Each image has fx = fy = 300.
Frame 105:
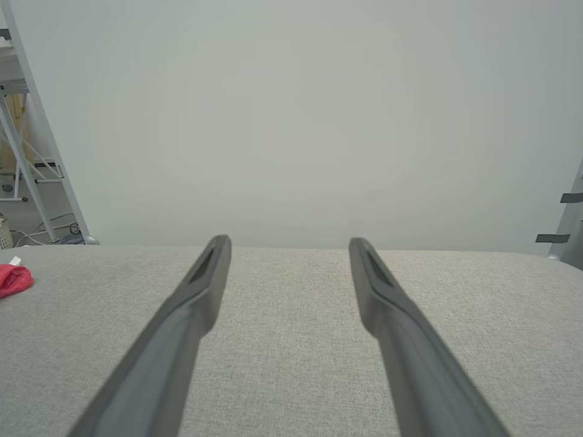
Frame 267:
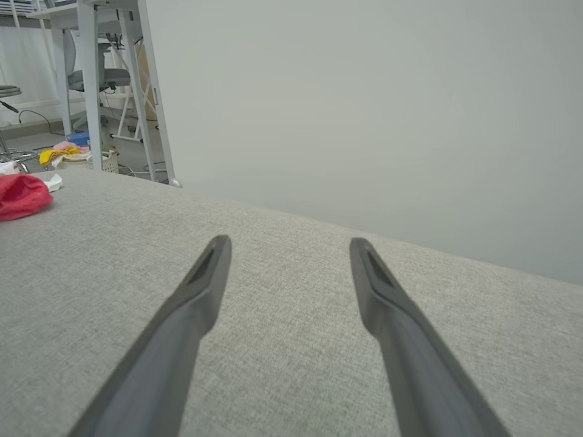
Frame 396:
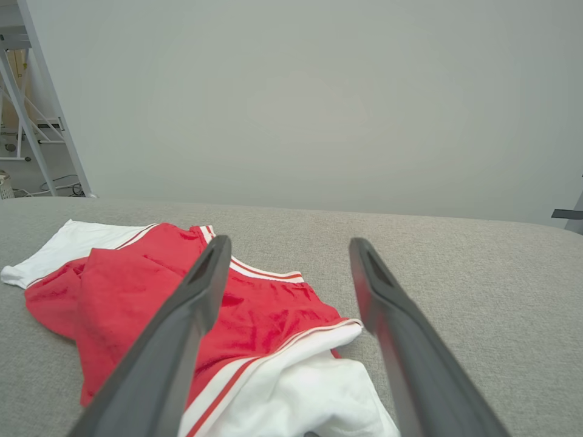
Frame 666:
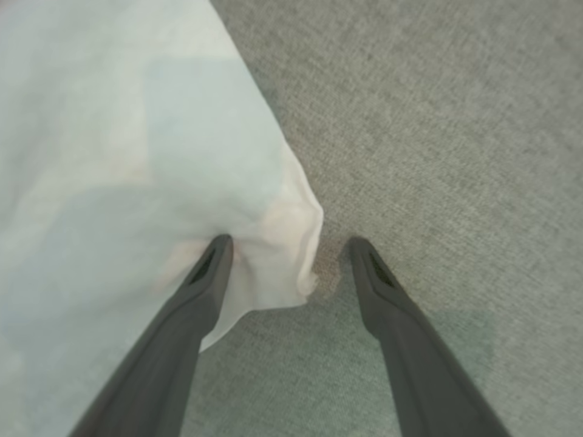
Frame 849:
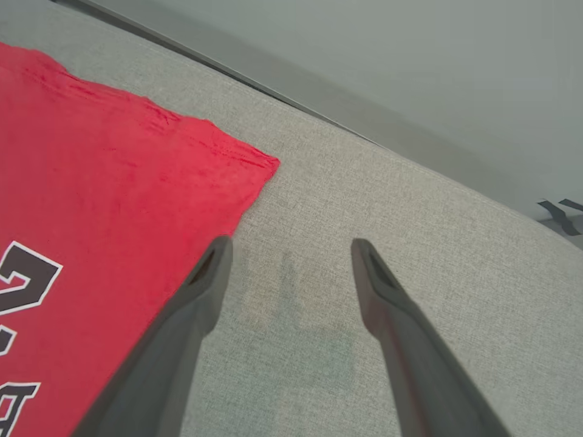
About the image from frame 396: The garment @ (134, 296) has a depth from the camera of 0.220 m.
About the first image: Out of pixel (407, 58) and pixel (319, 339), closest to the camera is pixel (319, 339).
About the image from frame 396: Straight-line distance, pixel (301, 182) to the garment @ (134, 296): 0.510 m.
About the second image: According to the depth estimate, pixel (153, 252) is 0.224 m from the camera.
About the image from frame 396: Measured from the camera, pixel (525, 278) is 0.320 m away.
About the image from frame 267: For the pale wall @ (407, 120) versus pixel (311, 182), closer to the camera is the pale wall @ (407, 120).
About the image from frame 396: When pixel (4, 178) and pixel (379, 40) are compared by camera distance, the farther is pixel (4, 178).
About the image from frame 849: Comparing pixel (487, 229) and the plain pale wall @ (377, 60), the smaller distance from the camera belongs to pixel (487, 229).
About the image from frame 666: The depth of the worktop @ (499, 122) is 0.083 m.
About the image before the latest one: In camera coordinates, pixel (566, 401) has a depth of 0.125 m.
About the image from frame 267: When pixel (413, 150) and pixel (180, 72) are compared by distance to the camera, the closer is pixel (413, 150).
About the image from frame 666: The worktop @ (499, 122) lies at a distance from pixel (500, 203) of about 0.024 m.
